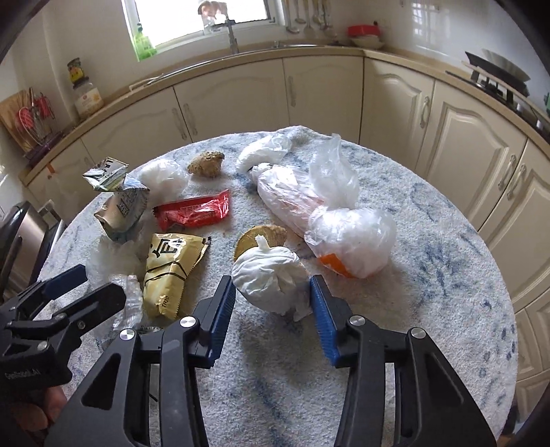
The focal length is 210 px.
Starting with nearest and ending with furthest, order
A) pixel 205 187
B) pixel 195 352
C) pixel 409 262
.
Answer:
pixel 195 352 → pixel 409 262 → pixel 205 187

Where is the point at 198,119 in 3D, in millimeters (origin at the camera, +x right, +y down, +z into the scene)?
(-276, -407, 712)

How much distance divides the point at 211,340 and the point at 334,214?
0.094 meters

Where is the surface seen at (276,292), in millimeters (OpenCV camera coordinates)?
(3, 33, 102)

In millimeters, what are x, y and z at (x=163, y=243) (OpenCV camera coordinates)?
(-79, 13, 143)

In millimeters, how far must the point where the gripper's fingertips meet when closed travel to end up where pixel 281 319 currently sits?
23

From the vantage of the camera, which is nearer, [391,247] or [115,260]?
[391,247]

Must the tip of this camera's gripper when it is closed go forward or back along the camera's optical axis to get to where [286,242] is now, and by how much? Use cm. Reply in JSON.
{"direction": "forward", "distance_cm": 2.4}

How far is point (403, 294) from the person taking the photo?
11.4 centimetres

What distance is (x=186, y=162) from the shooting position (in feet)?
0.835

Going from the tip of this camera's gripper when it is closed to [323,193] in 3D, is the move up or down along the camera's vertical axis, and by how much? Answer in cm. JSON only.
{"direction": "up", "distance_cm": 5.7}

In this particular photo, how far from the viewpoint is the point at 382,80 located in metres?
0.686

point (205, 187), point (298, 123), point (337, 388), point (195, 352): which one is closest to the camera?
point (195, 352)

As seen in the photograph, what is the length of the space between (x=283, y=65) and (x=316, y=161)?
0.774 m

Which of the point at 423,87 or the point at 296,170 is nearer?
the point at 296,170

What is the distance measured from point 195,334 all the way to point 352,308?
91mm

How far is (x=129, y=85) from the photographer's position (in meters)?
0.829

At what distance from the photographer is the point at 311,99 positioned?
0.804m

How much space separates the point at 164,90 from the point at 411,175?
30.81 inches

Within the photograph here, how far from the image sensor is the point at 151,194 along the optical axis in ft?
0.593

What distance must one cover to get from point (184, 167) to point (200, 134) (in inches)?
24.16

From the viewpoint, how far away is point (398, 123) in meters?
0.742

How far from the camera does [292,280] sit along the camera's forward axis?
10.6 centimetres

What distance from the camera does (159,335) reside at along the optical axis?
0.228 ft

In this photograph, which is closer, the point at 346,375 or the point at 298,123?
the point at 346,375

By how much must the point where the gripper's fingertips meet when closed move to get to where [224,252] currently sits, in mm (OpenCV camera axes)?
(-35, -17, 26)

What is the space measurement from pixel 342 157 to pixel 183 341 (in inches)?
5.95
